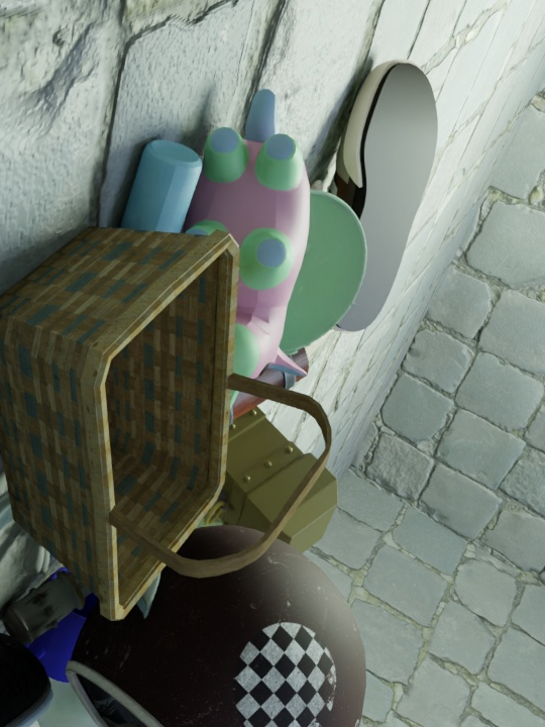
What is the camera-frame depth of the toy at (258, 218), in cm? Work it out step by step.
Edge pixels: (266, 89), (266, 380)
True size across the line of sight ≈ 22.0 cm
Size in pixels = 380 - 89 = 291 px
Focal length ≈ 930 px
Depth = focal length · true size / size in pixels = 930 · 22.0 / 291 = 70.3 cm
